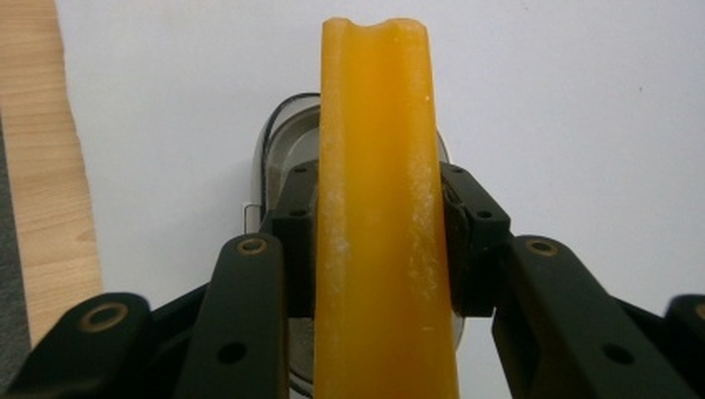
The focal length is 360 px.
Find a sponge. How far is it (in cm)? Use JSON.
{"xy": [376, 216], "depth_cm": 8.7}
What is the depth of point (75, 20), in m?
0.196
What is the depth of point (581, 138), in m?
0.236
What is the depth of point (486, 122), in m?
0.226
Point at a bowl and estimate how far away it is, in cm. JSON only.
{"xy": [278, 142], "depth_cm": 16.5}
